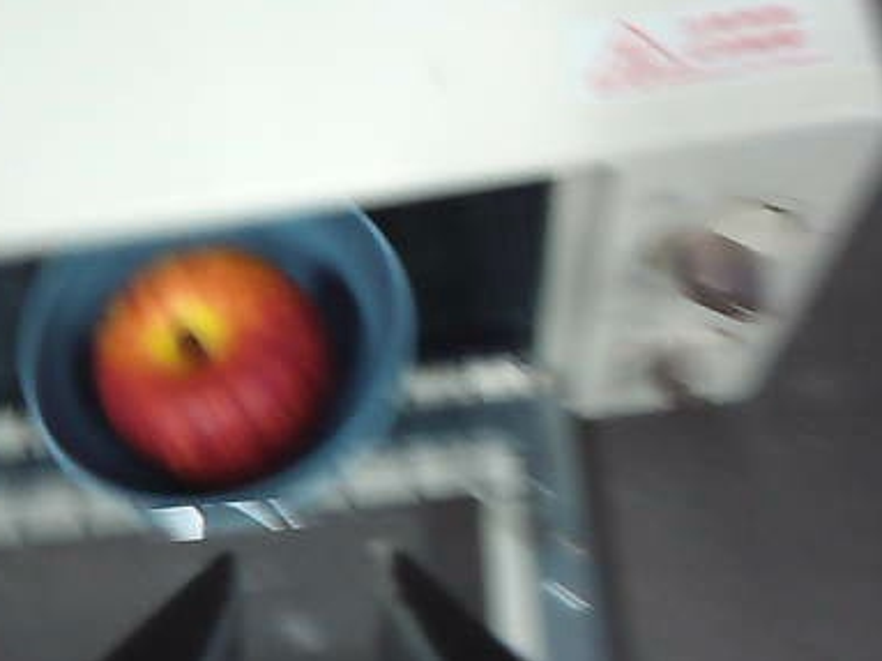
1. What's the actual width across the apple, in m?
0.073
2. Find the distance between the blue bowl and the camera. Use m.
0.324
3. What's the range from the camera to the apple, in m?
0.302
4. Judging from the image, how far is the apple at (x=215, y=374) from the blue bowl at (x=337, y=254), in m?
0.057
